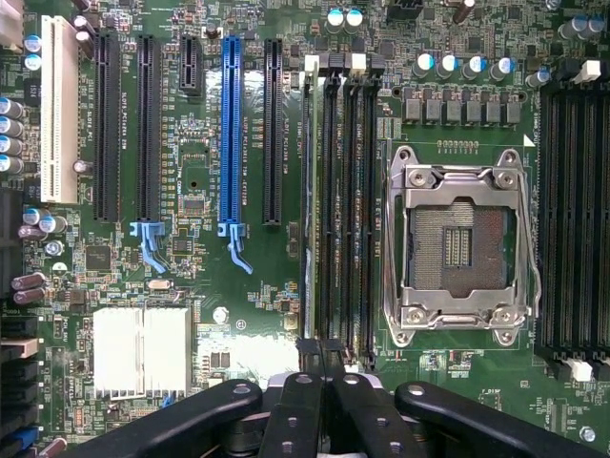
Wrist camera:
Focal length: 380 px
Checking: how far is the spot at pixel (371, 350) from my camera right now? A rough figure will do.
19 cm

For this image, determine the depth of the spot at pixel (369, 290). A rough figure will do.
19 cm

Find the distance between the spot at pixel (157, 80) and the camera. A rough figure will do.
19 cm

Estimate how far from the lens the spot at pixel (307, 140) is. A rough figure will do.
19 cm

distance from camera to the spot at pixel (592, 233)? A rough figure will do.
20 cm

